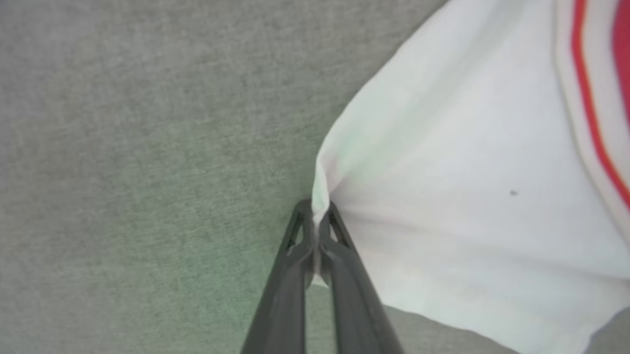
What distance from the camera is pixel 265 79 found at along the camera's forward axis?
8.8 cm

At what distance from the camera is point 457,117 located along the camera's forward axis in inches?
3.36

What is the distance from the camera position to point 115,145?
0.335ft

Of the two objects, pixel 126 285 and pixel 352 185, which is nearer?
pixel 352 185

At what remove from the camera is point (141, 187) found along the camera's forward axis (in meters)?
0.10

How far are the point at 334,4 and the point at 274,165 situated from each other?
0.184ft

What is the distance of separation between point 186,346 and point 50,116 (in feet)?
0.38

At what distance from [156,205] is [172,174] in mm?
15

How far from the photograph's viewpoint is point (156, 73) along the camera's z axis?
93 mm

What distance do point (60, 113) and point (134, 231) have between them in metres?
0.06

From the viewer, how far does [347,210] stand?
0.10 m

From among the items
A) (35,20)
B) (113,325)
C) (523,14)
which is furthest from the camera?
(113,325)

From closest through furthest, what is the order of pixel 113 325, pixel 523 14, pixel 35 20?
pixel 523 14 < pixel 35 20 < pixel 113 325

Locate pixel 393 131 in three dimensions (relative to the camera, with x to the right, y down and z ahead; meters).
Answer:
(0.026, -0.015, 0.087)

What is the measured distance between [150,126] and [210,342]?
9.7 centimetres

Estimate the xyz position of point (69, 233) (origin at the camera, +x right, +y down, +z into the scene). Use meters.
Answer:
(-0.109, 0.025, 0.115)

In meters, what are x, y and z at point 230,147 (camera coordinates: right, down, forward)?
(-0.030, -0.010, 0.095)

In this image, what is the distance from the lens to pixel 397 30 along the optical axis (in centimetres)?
7.8

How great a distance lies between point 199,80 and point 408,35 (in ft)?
0.23

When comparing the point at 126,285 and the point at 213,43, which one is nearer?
the point at 213,43

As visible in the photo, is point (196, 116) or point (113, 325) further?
point (113, 325)

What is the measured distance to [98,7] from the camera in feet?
0.30

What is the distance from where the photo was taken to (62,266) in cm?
12.1
